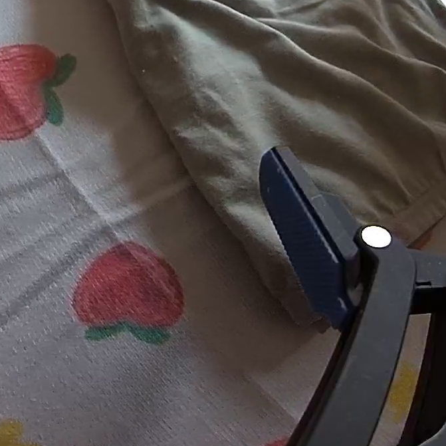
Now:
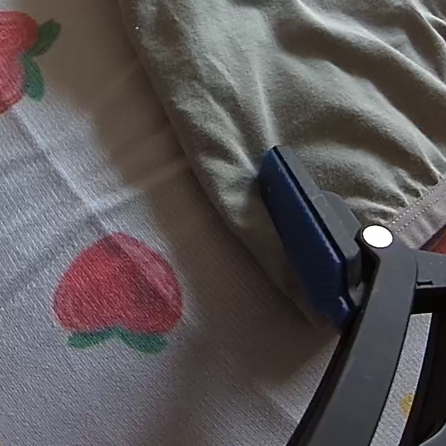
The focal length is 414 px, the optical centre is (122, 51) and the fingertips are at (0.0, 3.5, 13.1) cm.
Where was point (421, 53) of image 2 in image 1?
[400, 88]
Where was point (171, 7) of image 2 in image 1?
[171, 49]
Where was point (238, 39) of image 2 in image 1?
[232, 73]
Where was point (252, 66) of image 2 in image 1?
[245, 97]
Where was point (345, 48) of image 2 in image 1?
[330, 84]
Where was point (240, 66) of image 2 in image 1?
[235, 95]
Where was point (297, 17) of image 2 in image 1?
[287, 55]
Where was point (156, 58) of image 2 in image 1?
[159, 94]
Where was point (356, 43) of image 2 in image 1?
[340, 79]
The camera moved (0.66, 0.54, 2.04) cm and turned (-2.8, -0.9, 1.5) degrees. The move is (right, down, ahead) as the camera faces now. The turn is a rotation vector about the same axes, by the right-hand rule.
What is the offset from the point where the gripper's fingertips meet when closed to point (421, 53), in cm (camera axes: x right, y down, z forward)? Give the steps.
Match in image 1: (400, 88)
Lens distortion: too large to triangulate
Depth by eye ≈ 14.6 cm
Right of the camera ≈ 13.1 cm
Down from the camera ≈ 0.1 cm
From the fingertips = (right, down, depth) − fingertips = (13.1, 0.1, 14.6) − (0.0, 3.5, 13.1) = (13.1, -3.4, 1.5) cm
Between the fingers? no
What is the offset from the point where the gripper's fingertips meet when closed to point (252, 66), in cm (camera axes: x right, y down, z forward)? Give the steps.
Match in image 1: (245, 97)
Lens distortion: too large to triangulate
Depth by eye ≈ 13.9 cm
Right of the camera = (x − centre x) × depth / focal length = (252 − 122) × 13.9 / 414 = 4.4 cm
Down from the camera = (y − centre y) × depth / focal length = (66 − 51) × 13.9 / 414 = 0.5 cm
From the fingertips = (right, down, depth) − fingertips = (4.4, 0.5, 13.9) − (0.0, 3.5, 13.1) = (4.4, -3.0, 0.8) cm
Between the fingers? no
